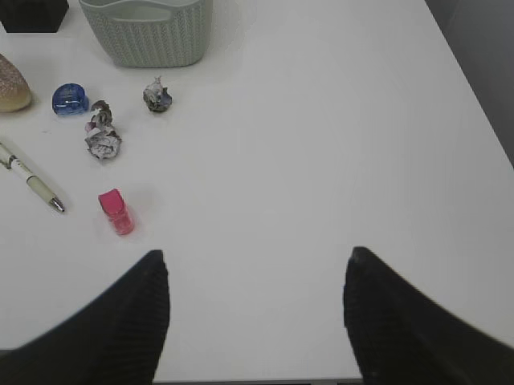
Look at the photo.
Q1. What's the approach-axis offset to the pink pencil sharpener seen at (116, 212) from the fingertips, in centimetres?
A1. 21 cm or so.

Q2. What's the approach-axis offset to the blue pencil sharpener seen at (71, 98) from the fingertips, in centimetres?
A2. 36 cm or so.

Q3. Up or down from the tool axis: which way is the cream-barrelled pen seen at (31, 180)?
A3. For pointing at the cream-barrelled pen seen at (31, 180), the required vertical shift in the end effector's frame is down.

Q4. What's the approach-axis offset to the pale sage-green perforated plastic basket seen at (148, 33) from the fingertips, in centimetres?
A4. 40 cm or so.

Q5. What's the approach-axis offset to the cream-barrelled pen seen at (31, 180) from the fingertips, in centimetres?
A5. 27 cm or so.

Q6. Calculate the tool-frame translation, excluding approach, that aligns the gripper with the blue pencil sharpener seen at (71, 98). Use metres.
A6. Aligning the claw with the blue pencil sharpener seen at (71, 98) in gripper coordinates takes 0.21 m to the left and 0.03 m down.

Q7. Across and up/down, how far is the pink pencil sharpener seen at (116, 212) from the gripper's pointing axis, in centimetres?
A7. The in-plane displacement from the gripper axis to the pink pencil sharpener seen at (116, 212) amounts to 12 cm to the left and 10 cm down.

